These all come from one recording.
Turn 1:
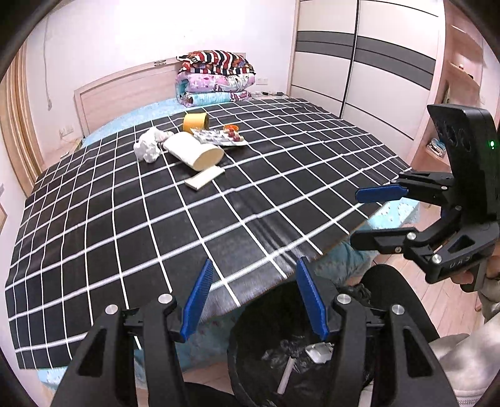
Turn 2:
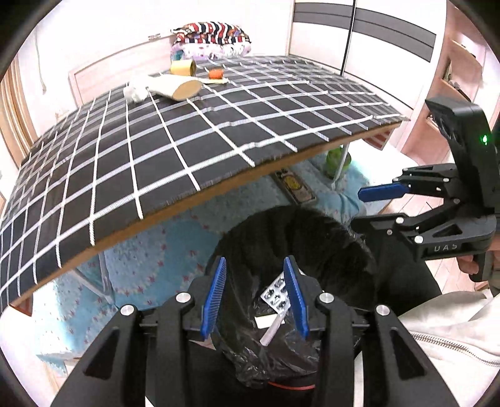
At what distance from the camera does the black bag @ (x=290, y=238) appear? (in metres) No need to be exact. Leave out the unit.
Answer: 0.31
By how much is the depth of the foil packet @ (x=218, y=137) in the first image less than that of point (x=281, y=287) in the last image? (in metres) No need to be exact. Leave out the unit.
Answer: 0.05
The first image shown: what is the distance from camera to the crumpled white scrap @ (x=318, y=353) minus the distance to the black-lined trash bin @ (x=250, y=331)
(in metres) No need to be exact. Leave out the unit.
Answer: 0.07
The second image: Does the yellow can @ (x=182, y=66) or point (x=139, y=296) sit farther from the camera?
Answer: point (x=139, y=296)
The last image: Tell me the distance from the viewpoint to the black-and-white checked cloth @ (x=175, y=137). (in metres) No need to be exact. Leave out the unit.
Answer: 0.18
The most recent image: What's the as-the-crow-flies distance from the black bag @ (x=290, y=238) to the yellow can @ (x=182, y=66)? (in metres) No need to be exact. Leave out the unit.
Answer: 0.37
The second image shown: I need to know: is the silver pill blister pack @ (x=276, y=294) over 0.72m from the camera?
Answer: No
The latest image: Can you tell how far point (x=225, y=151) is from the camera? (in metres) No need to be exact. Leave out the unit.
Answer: 0.17
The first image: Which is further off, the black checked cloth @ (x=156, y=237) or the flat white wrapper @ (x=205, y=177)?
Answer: flat white wrapper
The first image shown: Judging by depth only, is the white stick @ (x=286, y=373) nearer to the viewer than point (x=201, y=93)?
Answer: Yes
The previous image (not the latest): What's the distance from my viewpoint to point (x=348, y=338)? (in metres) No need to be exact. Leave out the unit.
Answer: 0.05
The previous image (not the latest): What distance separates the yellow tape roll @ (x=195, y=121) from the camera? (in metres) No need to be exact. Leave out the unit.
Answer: 0.31
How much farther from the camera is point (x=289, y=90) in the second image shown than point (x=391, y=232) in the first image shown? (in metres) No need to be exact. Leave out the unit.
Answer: 0.17
